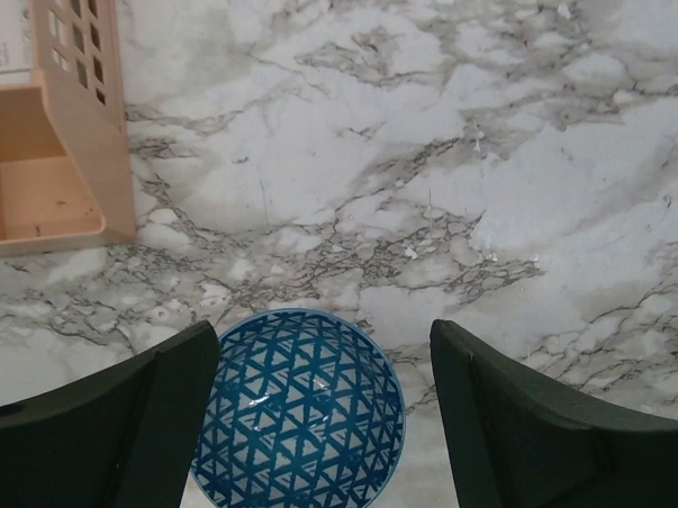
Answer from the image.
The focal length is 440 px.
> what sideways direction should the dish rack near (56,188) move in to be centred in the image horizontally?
right
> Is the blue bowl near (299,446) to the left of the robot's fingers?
Yep.
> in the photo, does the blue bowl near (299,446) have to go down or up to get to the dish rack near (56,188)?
up
